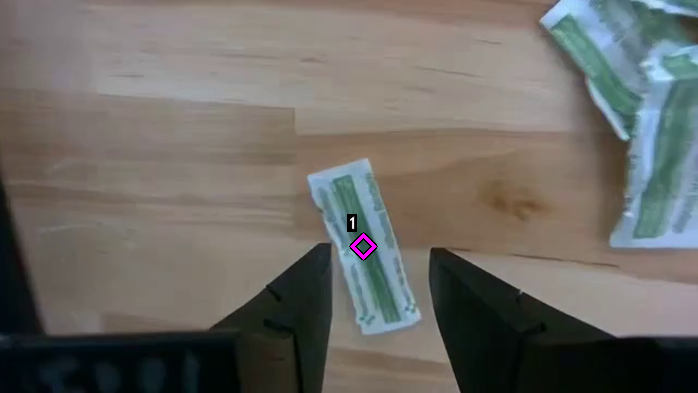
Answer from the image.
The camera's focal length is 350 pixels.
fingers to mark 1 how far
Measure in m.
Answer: 0.011 metres
